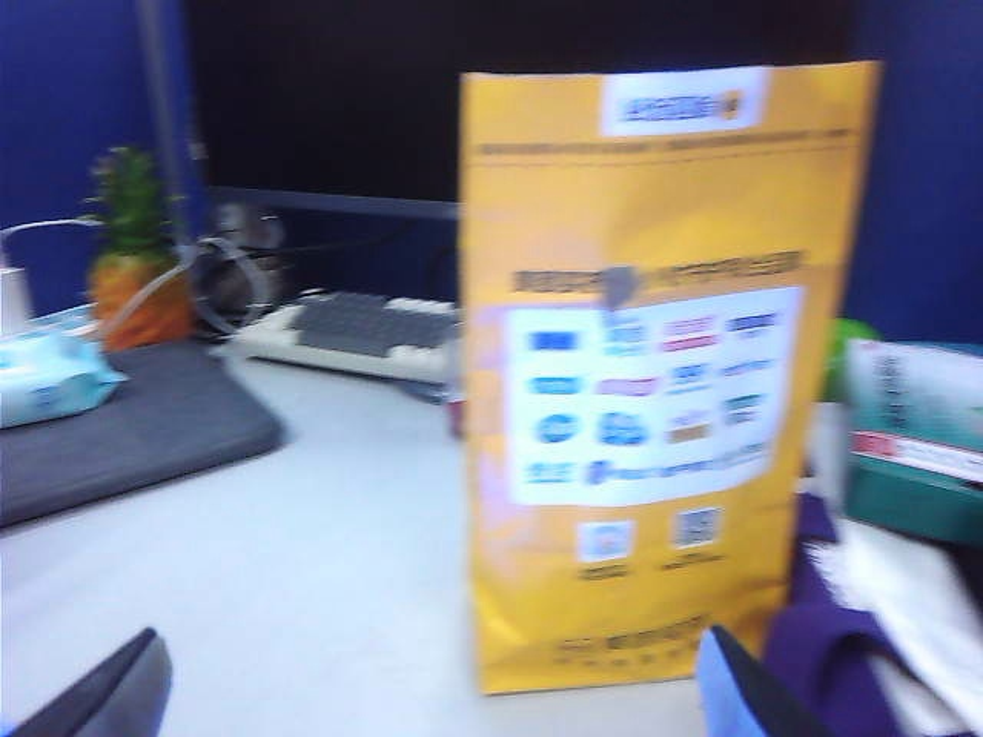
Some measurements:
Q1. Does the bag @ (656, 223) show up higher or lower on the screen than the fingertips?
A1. Higher.

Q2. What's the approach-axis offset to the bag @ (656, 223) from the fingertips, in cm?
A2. 17.8 centimetres.

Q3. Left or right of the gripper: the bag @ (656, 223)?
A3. Right.

